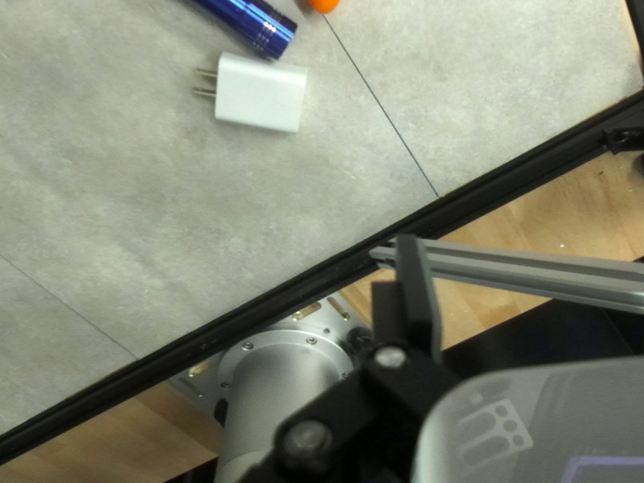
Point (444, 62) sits 342 millimeters from the camera.
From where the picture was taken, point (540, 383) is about 76 millimeters away.
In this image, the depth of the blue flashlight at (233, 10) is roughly 311 millimeters.
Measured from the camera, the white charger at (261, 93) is 331 millimeters away.
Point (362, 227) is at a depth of 414 millimeters.
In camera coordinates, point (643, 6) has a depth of 318 millimeters.
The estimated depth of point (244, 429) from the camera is 406 millimeters.
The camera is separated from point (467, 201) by 383 millimeters.
